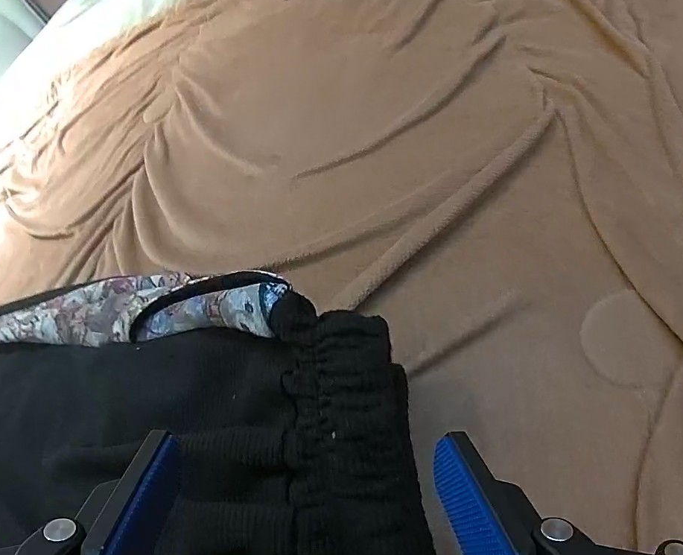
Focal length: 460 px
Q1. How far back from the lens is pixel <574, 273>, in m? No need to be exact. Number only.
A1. 0.22

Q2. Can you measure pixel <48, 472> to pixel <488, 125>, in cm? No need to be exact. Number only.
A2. 36

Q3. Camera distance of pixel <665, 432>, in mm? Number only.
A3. 159

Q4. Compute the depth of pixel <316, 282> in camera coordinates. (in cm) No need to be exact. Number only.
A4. 28

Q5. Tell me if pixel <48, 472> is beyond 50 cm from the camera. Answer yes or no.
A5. No.

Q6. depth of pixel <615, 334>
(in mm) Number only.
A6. 193

